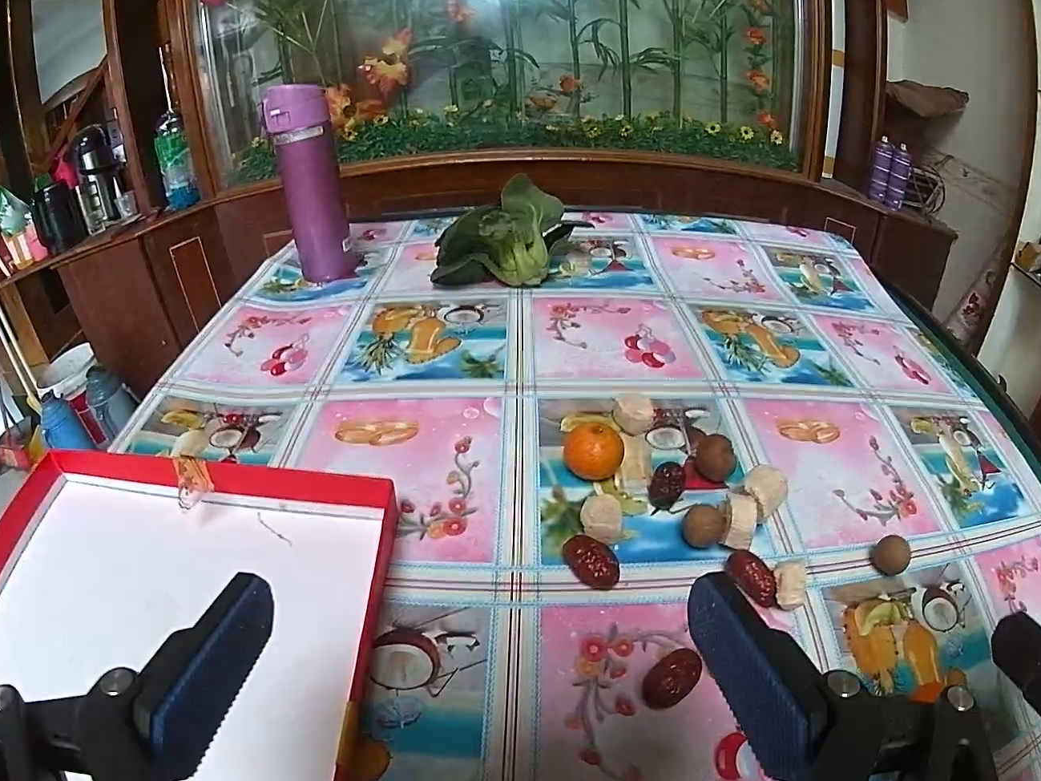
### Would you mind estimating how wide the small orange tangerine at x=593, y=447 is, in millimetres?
32 mm

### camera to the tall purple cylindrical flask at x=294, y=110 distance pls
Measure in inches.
14.6 in

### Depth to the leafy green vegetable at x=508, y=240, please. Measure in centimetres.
40.9 cm

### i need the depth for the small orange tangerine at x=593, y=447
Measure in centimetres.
25.0 cm

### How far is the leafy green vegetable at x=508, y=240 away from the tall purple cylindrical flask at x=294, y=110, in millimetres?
248 mm

